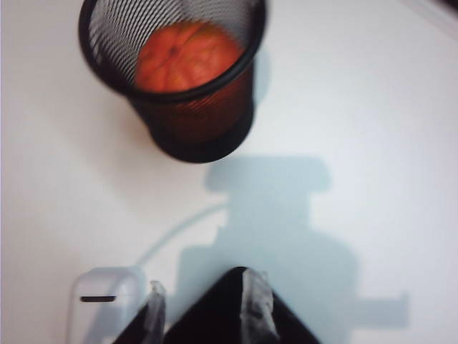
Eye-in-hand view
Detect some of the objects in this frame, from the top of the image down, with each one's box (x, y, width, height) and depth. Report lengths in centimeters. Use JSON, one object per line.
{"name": "black mesh cup", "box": [79, 0, 187, 163], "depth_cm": 18.6}
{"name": "red tomato", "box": [135, 22, 108, 70], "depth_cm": 17.5}
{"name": "white plastic device", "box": [67, 267, 79, 77], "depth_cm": 20.0}

